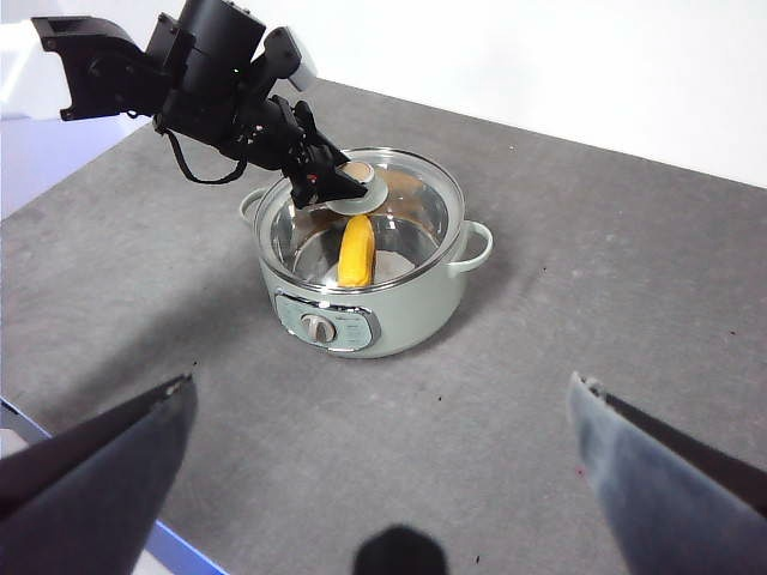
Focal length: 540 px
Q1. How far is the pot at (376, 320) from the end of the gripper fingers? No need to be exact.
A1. 16 inches, roughly.

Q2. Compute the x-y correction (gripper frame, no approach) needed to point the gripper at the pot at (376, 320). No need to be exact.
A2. Shift 1 inch to the left and 6 inches down.

